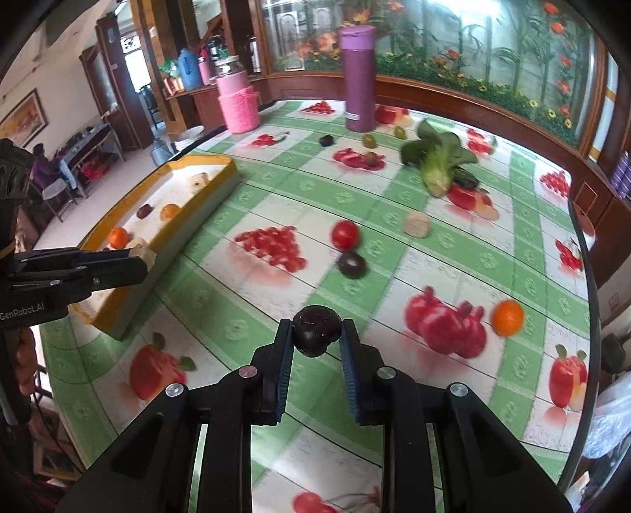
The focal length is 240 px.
Input: Depth check: which is nearer the camera, point (x=480, y=245) or point (x=330, y=196)?
Output: point (x=480, y=245)
Input: Distance of point (x=364, y=287) from the lens, in meters? Just the number.
Output: 0.22
Input: Distance from camera: which is greater, point (x=291, y=58) or point (x=491, y=195)?
Output: point (x=291, y=58)
Input: Is point (x=177, y=142) nearer the camera than point (x=385, y=285), or is it the reverse?
Output: point (x=385, y=285)
Input: Estimate the true distance between point (x=480, y=245) and point (x=177, y=142). Give it in meters. Just the number.
Output: 2.13
Input: Roughly how far is point (x=330, y=196) from point (x=491, y=195) in the actual scene, in meters? Just the number.
Output: 0.25
